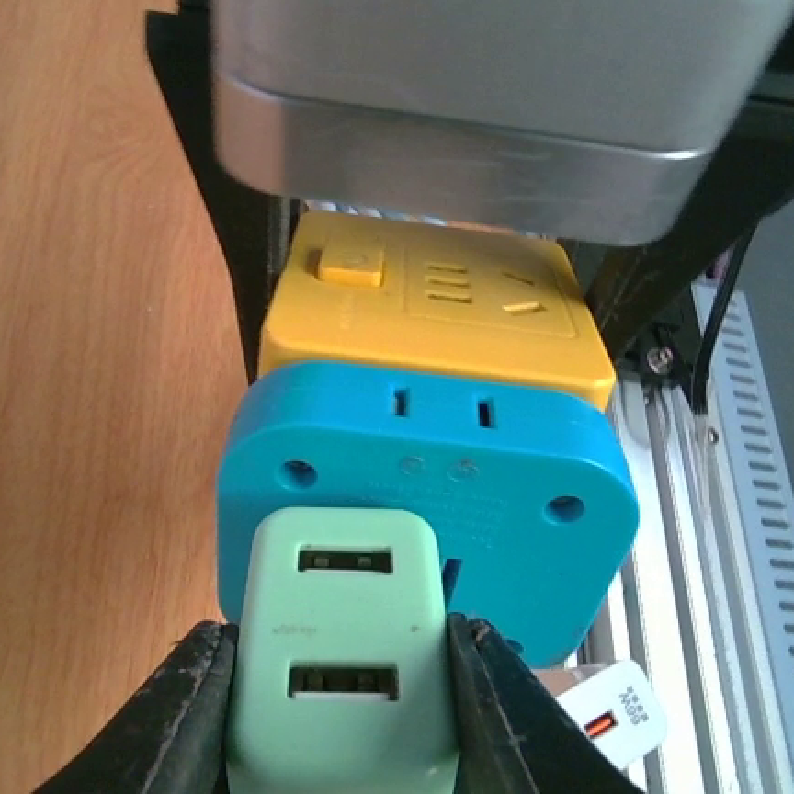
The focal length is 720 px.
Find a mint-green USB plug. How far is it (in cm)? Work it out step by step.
Position in the image: (344, 679)
Edge pixels: (234, 680), (449, 680)
Apparent span = 449 - 234 = 215 px
True span: about 2.5 cm
Depth = focal length * true span / apparent span = 720 * 2.5 / 215 = 8.4 cm
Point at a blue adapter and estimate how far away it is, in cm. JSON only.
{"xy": [491, 486], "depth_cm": 10.5}
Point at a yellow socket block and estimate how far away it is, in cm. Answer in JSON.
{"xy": [436, 311], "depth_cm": 12.5}
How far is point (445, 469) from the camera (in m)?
0.104
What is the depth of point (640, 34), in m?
0.069
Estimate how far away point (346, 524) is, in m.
0.101
